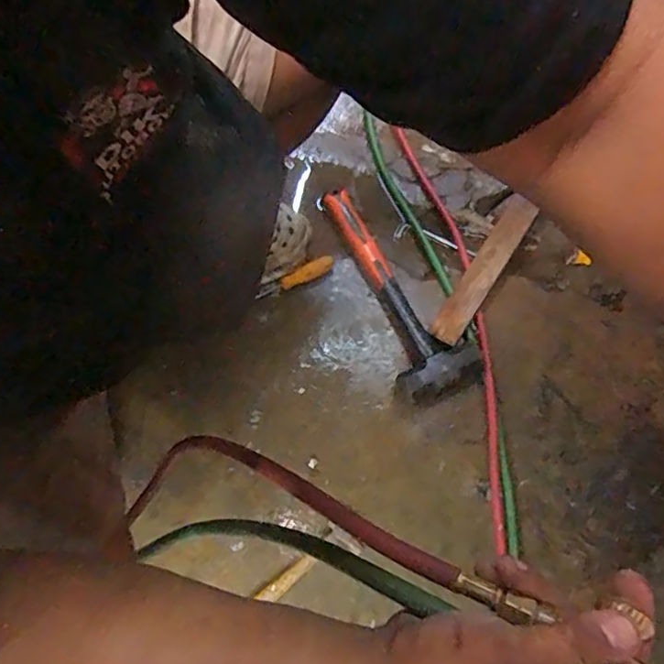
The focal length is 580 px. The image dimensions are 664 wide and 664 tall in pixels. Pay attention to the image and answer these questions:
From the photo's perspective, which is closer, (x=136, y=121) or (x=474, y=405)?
(x=136, y=121)

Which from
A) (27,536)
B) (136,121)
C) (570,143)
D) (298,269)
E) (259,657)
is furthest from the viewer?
(298,269)

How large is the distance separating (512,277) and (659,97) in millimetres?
710

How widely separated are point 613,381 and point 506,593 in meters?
0.641

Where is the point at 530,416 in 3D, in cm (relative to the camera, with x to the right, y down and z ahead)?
(28.6, 12.2, 82.7)

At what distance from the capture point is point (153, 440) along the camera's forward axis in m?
0.775

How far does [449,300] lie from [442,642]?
25.44 inches

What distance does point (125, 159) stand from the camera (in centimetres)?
29.8

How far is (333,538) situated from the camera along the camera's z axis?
0.736 metres

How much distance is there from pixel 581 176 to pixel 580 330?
703 mm

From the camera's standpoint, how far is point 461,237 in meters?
0.934

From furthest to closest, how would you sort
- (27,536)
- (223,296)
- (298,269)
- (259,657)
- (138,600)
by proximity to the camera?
1. (298,269)
2. (223,296)
3. (27,536)
4. (138,600)
5. (259,657)

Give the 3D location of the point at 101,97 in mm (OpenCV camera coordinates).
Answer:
(-94, -95, 239)

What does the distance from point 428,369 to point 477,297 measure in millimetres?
155

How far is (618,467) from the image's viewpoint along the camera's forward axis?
2.652 ft

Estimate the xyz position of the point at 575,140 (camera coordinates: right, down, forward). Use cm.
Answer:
(9.8, -7.7, 23.5)

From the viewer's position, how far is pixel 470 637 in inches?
10.70

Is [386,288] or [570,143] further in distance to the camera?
[386,288]

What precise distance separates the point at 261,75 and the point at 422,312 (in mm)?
423

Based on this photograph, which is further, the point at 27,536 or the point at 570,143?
the point at 27,536

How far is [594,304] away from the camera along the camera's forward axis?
0.906 metres

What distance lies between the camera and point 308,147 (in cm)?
98.5

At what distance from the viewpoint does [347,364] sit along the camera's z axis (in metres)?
0.847
